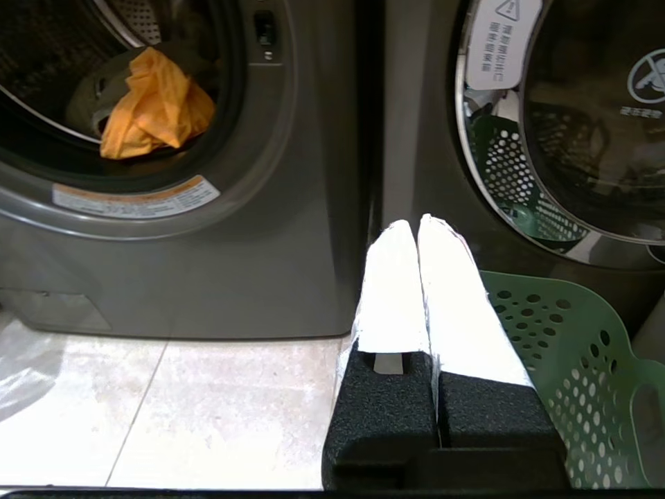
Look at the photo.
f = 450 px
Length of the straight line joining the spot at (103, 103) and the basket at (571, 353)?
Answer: 77.0 cm
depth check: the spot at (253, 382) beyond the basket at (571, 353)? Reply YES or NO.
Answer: YES
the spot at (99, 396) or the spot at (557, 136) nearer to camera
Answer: the spot at (557, 136)
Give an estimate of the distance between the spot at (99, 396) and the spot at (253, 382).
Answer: 27.2 cm
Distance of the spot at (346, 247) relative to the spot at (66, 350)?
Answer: 60.2 cm
